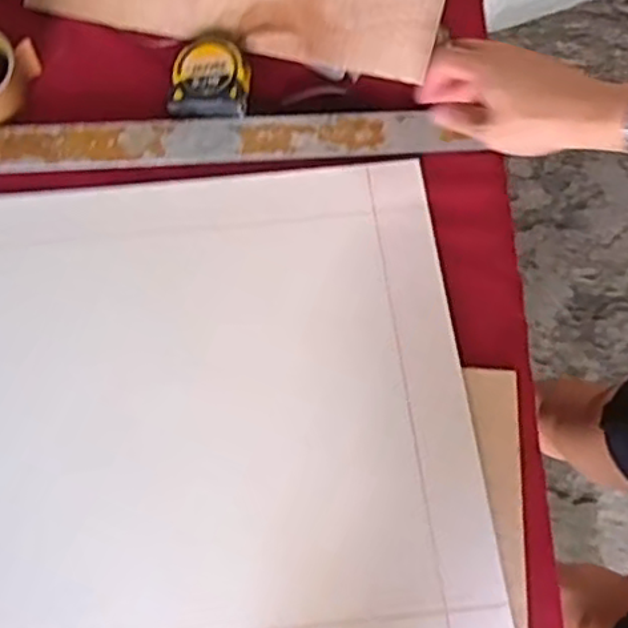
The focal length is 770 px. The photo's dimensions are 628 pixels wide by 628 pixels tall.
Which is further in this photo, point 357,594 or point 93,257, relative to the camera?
point 93,257

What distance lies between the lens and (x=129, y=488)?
0.599m

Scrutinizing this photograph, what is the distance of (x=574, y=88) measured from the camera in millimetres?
532

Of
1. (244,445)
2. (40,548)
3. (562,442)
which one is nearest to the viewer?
(40,548)

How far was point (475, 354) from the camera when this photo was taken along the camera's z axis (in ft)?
2.091

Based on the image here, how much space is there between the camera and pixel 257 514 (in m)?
0.607

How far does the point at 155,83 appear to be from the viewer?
2.211 ft

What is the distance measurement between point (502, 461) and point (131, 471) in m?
0.290

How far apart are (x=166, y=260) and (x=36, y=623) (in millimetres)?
297

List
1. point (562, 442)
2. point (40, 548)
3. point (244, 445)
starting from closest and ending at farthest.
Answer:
point (40, 548) → point (244, 445) → point (562, 442)

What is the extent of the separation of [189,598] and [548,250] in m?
1.082

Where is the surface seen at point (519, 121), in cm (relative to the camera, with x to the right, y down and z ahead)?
(14.1, -13.3, 53.8)

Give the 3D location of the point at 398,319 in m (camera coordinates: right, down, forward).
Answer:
(0.069, 0.004, 0.644)

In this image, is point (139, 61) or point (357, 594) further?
point (139, 61)

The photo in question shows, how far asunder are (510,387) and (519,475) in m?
0.067

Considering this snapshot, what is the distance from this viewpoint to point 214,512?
0.603 m

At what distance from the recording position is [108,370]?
2.074 ft

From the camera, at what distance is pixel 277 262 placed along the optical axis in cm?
65.5

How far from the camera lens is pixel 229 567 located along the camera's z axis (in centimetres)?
58.3

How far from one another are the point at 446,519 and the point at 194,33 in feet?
1.514

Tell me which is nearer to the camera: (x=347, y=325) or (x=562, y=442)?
(x=347, y=325)

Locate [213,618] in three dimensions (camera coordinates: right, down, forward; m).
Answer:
(-0.073, 0.219, 0.561)

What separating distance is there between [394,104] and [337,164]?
0.075 metres
